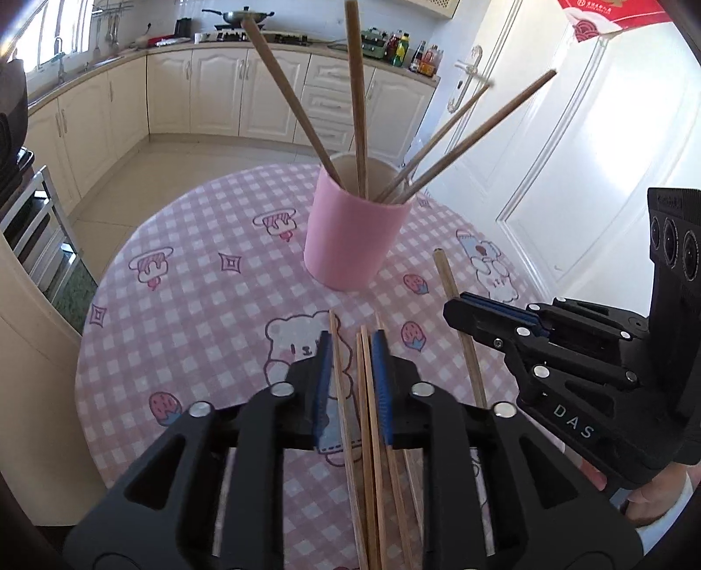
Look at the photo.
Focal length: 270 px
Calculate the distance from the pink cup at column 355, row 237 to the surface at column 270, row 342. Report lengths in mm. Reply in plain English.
About 111 millimetres, straight-line.
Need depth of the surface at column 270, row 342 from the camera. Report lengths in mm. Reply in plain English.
212 millimetres from the camera.
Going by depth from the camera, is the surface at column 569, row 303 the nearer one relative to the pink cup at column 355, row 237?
Yes.
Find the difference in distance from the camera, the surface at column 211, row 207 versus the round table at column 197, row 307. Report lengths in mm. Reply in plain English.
It's 80 millimetres farther away.
